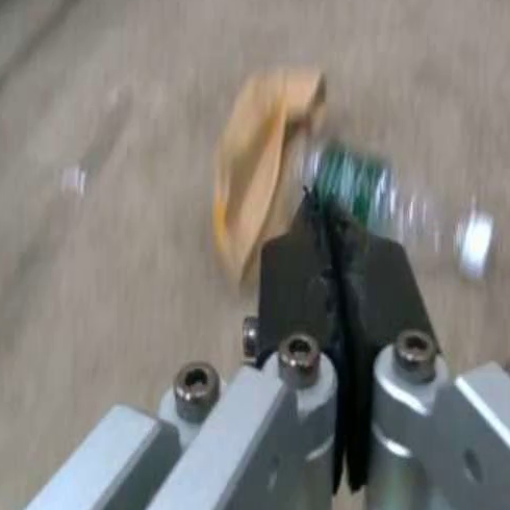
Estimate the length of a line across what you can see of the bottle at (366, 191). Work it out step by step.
Actual size ~ 17.8 cm
Edge pixels: (292, 155), (491, 252)
Apparent size = sqrt((491 - 292)**2 + (252 - 155)**2) = 221 px
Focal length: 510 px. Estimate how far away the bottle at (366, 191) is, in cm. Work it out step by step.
Distance from the camera = focal length * actual size / apparent size = 510 * 17.8 / 221 = 41.1 cm
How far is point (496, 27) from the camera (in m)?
0.580
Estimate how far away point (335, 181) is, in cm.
42.3
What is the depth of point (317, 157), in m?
0.441
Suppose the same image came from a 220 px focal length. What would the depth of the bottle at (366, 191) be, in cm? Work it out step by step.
Distance from the camera = focal length * actual size / apparent size = 220 * 17.8 / 221 = 17.7 cm
